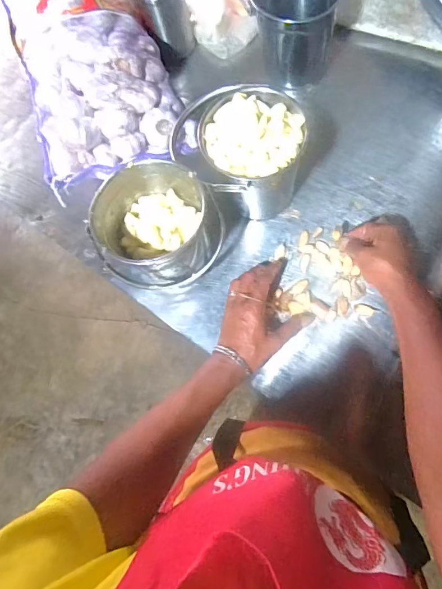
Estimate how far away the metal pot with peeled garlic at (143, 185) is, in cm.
53.4
